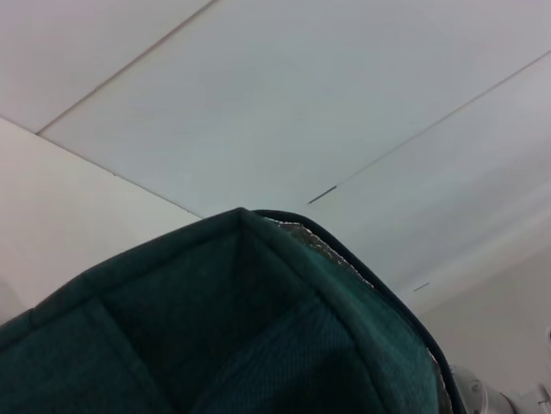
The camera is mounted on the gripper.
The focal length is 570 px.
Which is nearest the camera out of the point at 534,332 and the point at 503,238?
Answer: point at 503,238
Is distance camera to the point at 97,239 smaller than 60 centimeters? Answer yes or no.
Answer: yes
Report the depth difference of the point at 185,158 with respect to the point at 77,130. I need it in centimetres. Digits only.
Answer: 9
